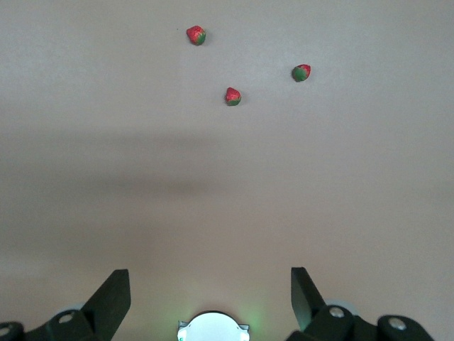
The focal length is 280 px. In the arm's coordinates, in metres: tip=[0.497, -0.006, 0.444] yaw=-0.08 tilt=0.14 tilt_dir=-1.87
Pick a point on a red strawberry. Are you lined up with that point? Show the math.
Red strawberry: pixel (232, 96)
Going straight down, the gripper lands at: (228, 146)
Error right in the image ~ 0.011 m
Error up in the image ~ 0.106 m
Image right, in the arm's axes = (cos(yaw), sin(yaw)) = (cos(-0.08), sin(-0.08)) = (0.997, -0.080)
Image up, in the arm's axes = (-sin(yaw), cos(yaw)) = (0.080, 0.997)
Move = error right * image right + error up * image up = 0.011 * (0.997, -0.080) + 0.106 * (0.080, 0.997) = (0.019, 0.105) m
Goal = tip + move = (0.497, -0.006) + (0.019, 0.105) = (0.516, 0.099) m
Length of the move = sqrt(0.019**2 + 0.105**2) = 0.107 m
Lined up (within 0.02 m)? 0.107 >= 0.02, so no
